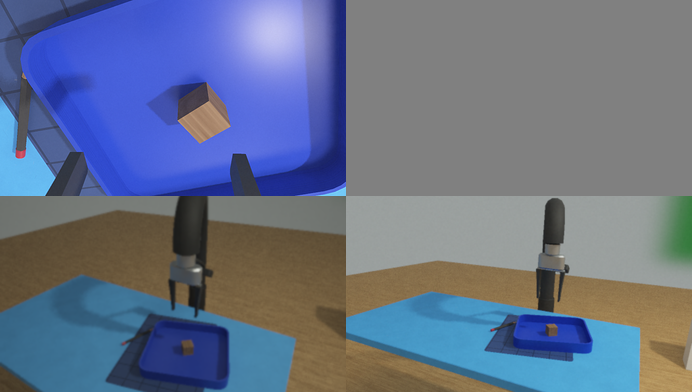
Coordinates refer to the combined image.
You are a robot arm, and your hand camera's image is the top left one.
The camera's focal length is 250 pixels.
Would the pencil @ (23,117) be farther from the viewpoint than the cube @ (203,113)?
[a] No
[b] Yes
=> b
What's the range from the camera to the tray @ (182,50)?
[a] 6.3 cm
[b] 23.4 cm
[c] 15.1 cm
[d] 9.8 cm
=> b
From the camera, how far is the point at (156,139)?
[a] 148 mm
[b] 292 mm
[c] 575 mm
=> b
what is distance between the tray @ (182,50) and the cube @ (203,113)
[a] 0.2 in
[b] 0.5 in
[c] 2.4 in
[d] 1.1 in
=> c
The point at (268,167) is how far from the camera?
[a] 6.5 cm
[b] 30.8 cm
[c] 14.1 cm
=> b
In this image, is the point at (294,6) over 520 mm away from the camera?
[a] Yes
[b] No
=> b
